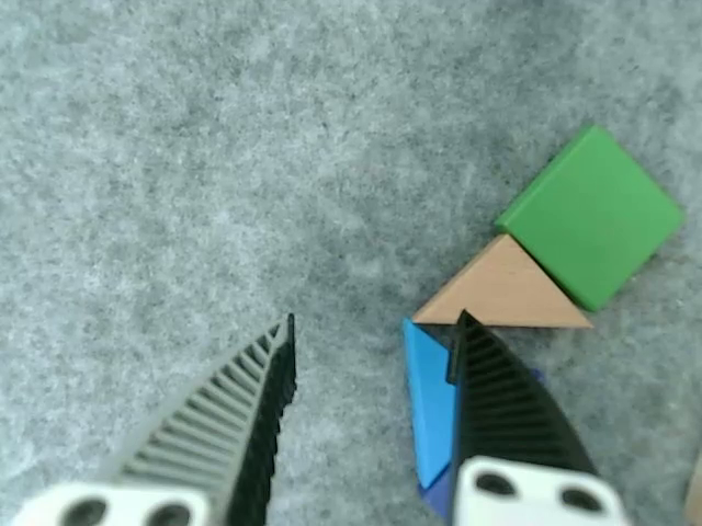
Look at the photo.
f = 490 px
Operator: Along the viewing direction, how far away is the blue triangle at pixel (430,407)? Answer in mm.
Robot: 135 millimeters
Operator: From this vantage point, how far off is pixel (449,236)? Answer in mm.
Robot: 138 millimeters
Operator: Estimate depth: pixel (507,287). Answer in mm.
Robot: 130 millimeters
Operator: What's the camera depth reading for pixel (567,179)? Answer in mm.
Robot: 127 millimeters
